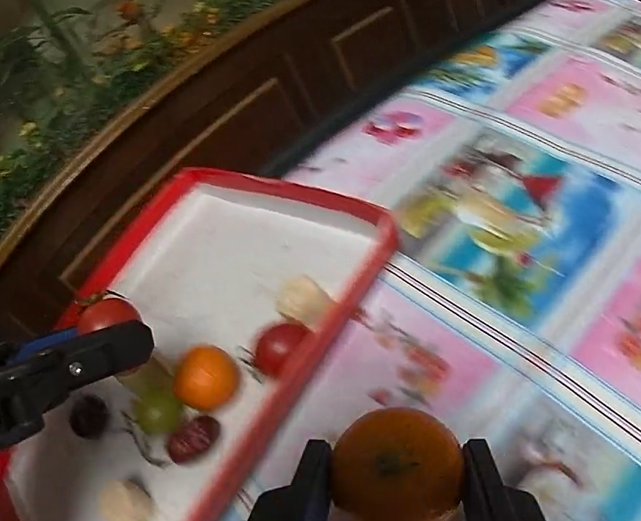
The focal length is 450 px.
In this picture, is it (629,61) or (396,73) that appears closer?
(629,61)

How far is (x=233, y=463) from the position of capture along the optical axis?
18.8 centimetres

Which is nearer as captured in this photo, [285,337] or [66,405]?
[285,337]

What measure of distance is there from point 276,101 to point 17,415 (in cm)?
107.8

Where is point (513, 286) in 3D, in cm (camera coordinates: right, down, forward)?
(10.0, 1.2, 21.9)

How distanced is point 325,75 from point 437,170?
947 mm

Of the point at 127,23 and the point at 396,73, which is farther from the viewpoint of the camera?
the point at 127,23

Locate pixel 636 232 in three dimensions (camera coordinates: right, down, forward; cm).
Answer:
(17.3, -2.3, 20.7)

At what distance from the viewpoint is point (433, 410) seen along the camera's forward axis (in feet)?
0.637

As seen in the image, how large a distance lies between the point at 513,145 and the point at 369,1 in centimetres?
104.2

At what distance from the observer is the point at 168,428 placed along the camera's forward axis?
22.6cm

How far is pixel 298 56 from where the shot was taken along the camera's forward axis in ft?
3.486

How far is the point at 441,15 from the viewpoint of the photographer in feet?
4.059

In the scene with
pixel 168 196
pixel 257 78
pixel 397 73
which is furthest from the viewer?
pixel 257 78

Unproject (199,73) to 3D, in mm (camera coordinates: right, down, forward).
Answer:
(-279, -423, 932)

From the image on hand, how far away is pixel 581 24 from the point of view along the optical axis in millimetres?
368

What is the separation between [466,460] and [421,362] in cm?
12.1

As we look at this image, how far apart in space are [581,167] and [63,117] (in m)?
0.981

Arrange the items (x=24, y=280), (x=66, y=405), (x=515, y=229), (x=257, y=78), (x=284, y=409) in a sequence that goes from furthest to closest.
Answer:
(x=257, y=78) → (x=24, y=280) → (x=66, y=405) → (x=515, y=229) → (x=284, y=409)

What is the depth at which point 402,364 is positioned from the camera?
217 millimetres

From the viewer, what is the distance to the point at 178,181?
1.179 ft

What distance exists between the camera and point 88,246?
3.005 ft

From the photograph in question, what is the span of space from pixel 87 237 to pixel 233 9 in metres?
0.615
